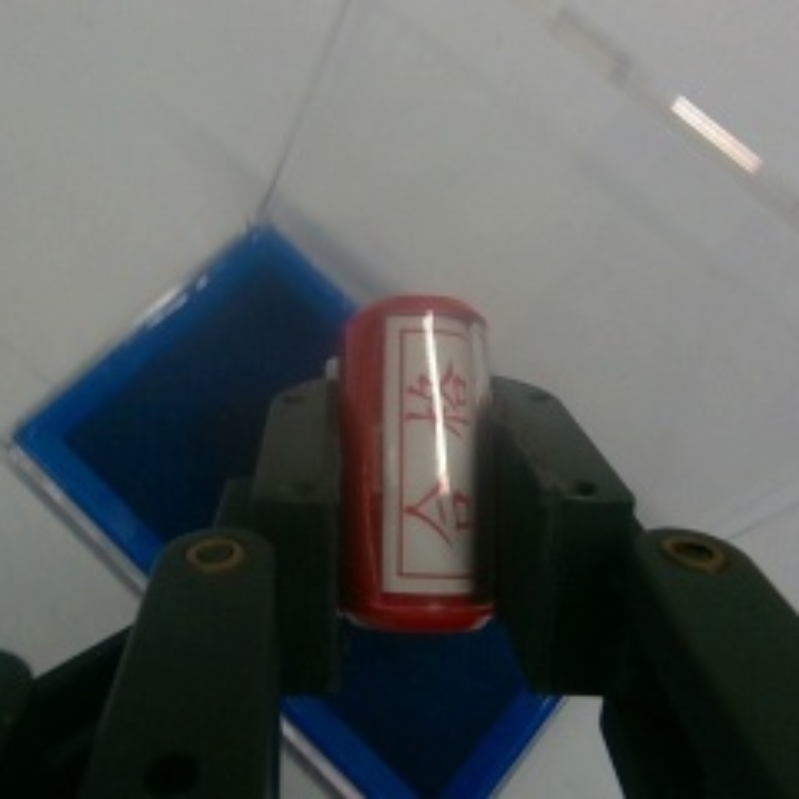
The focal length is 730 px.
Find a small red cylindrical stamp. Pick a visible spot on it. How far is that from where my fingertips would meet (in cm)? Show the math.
Where the fingertips would meet: pixel (402, 440), depth ≈ 11.2 cm
Small red cylindrical stamp: pixel (417, 587), depth ≈ 9.1 cm
Forward = object depth − fingertip depth = 9.1 − 11.2 = -2.1 cm
Right of the fingertips ≈ 0.0 cm
Down from the fingertips ≈ 1.7 cm
Total distance = √(forward² + right² + down²) = √((-2.1)² + 0.0² + 1.7²) = 2.7 cm
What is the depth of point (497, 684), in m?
0.165
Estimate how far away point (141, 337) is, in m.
0.177
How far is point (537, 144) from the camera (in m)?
0.229
